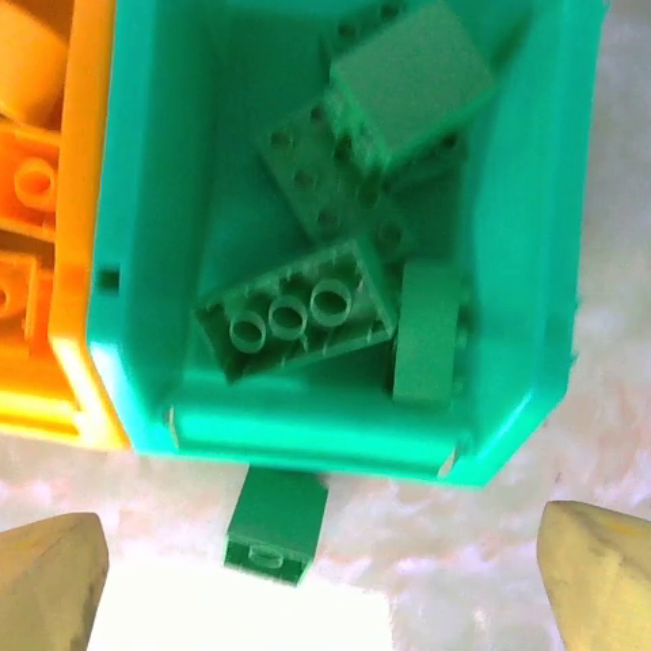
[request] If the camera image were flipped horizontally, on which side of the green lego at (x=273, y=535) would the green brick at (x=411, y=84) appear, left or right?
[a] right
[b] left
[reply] b
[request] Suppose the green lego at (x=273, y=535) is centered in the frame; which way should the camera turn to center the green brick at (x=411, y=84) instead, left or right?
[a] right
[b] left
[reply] a
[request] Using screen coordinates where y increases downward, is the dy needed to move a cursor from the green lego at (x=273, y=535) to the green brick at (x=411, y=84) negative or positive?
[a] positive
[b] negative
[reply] b
